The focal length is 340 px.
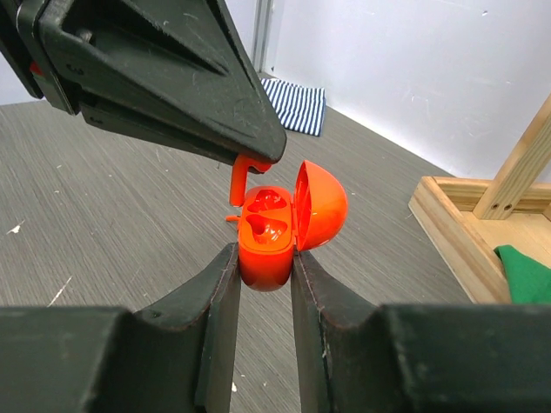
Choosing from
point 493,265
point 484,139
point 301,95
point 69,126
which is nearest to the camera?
point 493,265

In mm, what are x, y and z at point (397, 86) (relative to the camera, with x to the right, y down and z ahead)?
(232, -229, 654)

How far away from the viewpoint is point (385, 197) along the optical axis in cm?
50.4

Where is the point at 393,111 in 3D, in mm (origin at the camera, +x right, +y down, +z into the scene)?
(232, -187, 677)

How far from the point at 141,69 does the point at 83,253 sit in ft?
0.958

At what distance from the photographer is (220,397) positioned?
0.089 metres

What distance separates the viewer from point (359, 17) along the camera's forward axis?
2.199ft

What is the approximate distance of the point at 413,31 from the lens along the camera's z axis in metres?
0.602

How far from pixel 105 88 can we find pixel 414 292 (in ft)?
1.171

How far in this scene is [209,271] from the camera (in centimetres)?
10.9

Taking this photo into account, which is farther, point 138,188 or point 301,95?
point 301,95

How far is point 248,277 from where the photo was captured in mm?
125

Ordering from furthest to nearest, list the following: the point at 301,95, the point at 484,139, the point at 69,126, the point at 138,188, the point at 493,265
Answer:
the point at 301,95 → the point at 484,139 → the point at 69,126 → the point at 138,188 → the point at 493,265

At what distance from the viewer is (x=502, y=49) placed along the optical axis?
1.692ft

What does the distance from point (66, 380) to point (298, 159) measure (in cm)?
53.4

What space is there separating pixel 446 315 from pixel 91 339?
0.035 metres

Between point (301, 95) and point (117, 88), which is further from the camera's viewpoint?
point (301, 95)

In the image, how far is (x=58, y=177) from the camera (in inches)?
16.80

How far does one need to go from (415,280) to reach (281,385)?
19.9 cm

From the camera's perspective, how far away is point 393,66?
649 mm

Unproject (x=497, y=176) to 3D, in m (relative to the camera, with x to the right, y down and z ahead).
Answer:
(0.298, -0.040, 0.460)

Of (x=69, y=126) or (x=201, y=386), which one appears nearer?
(x=201, y=386)

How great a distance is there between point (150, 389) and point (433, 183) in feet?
1.530
